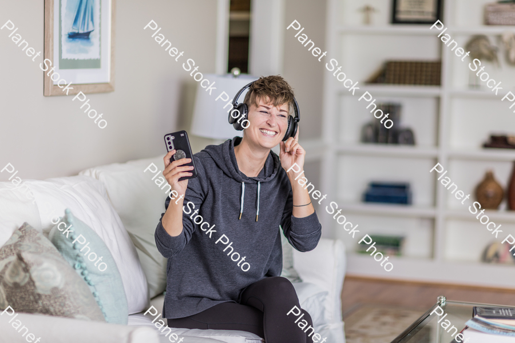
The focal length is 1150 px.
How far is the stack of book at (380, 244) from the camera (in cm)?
674.4
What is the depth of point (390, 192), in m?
6.729
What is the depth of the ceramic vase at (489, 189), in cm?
657.5
